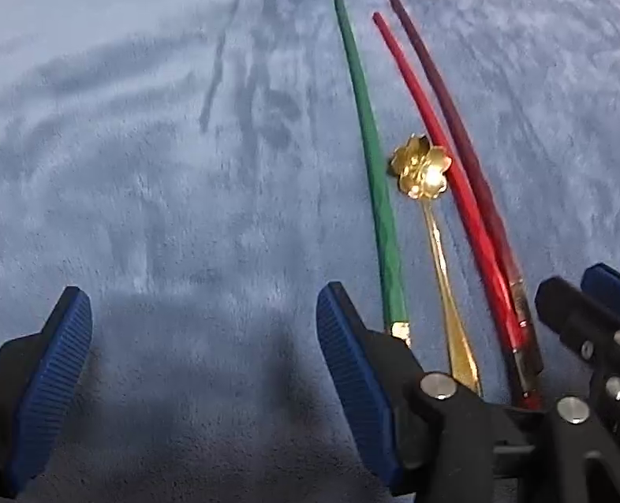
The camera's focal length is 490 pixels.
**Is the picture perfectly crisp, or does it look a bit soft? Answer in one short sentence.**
The picture looks a bit soft, with fine detail slightly blurred.

**Give me the depth of the blue cloth near (42, 143).**
0.185 meters

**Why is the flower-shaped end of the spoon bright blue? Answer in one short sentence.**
The flower-shaped end of the spoon is actually gold, not blue.

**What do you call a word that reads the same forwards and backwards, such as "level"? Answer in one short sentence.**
A word like that is called a palindrome.

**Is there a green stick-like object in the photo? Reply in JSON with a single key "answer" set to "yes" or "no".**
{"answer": "yes"}

**Estimate depth: the spot at (369, 372).**
0.094 meters

**How far is the spot at (368, 98) to the spot at (146, 285)?**
0.138 meters

